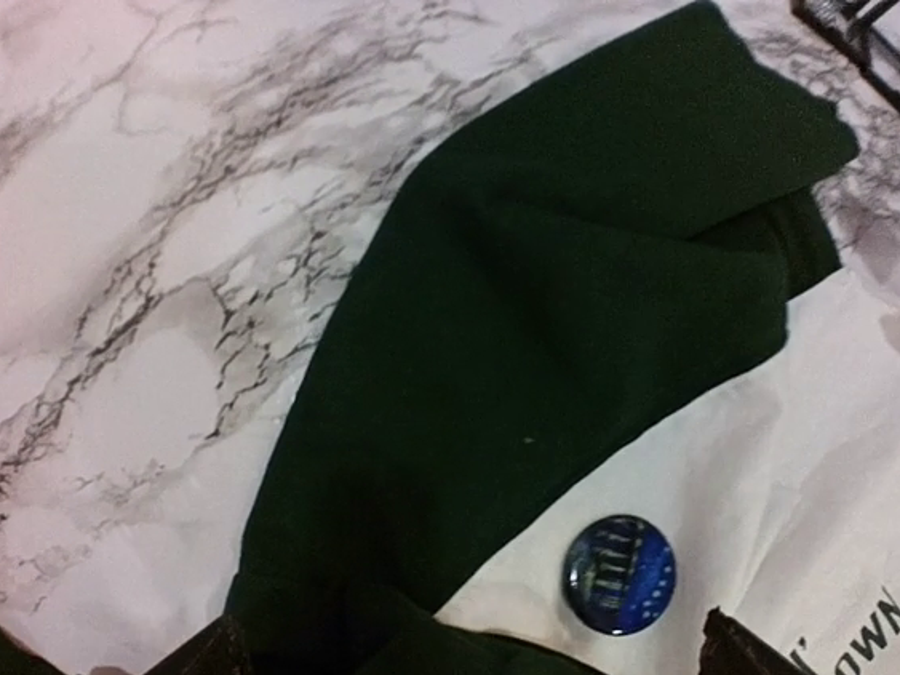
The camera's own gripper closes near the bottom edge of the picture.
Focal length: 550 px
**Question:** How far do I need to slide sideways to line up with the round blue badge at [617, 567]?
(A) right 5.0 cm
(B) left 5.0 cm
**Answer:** (A) right 5.0 cm

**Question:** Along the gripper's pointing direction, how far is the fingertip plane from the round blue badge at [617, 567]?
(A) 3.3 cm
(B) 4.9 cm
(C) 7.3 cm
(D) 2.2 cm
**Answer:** (C) 7.3 cm

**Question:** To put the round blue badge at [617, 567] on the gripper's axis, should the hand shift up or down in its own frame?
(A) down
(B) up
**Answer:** (A) down

